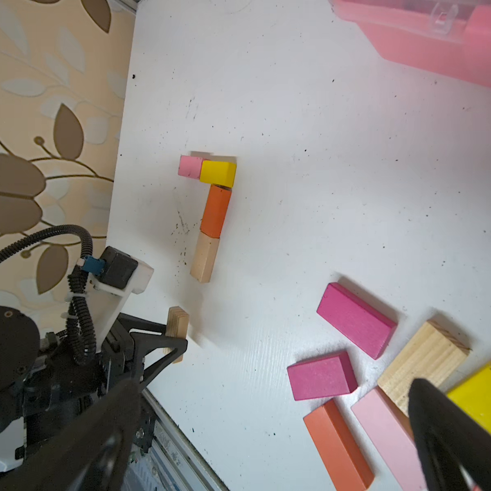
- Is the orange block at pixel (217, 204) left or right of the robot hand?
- left
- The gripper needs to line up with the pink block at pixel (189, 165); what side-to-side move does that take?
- left 11.7 cm
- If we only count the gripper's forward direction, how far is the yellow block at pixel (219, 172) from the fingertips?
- around 28.6 cm
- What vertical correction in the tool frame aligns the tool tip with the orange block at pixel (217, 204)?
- down 2.7 cm
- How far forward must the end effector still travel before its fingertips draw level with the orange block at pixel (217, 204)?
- around 26.7 cm
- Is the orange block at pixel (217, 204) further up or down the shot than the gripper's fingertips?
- up
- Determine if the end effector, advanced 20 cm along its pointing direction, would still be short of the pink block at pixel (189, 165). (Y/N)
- Y
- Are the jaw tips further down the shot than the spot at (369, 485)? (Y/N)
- N
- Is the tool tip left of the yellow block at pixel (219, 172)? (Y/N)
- N
